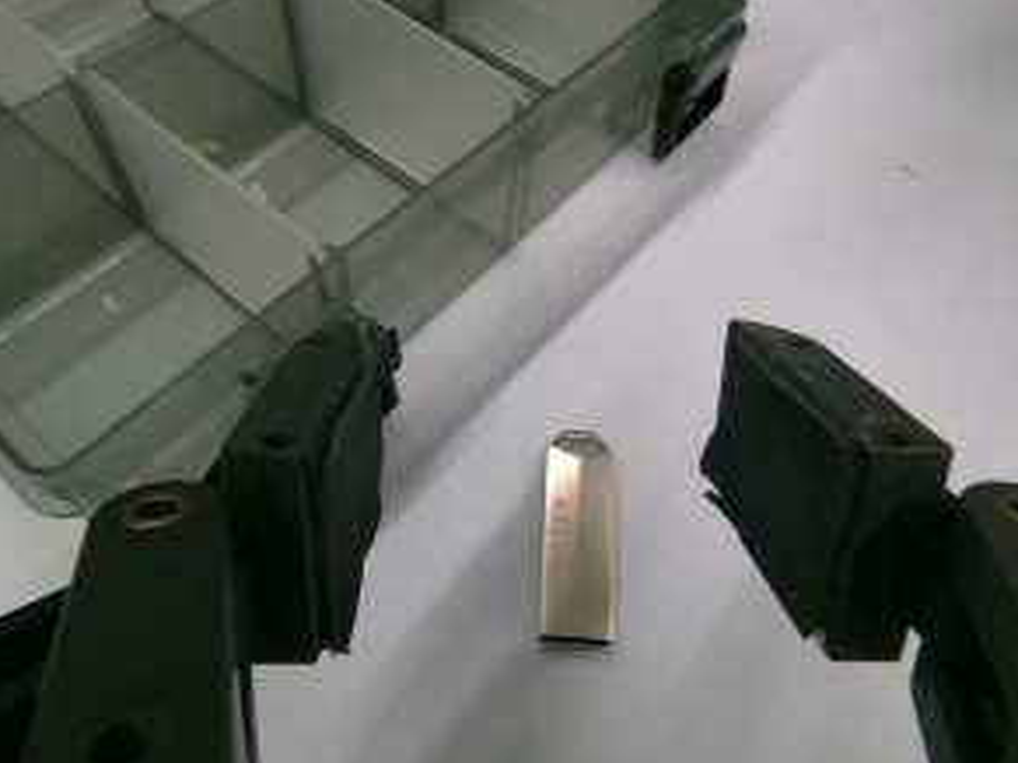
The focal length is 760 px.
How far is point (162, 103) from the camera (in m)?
0.150
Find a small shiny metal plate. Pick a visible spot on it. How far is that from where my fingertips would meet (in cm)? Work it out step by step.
Where the fingertips would meet: pixel (571, 395), depth ≈ 11.2 cm
Small shiny metal plate: pixel (578, 537), depth ≈ 13.4 cm
Ahead = object depth - fingertip depth = 13.4 - 11.2 = 2.2 cm
Right of the fingertips ≈ 0.3 cm
Down from the fingertips ≈ 2.5 cm
Straight-line distance = sqrt(ahead^2 + right^2 + down^2) = sqrt(2.2^2 + 0.3^2 + 2.5^2) = 3.3 cm
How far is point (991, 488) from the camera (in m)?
0.071
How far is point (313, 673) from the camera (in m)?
0.123
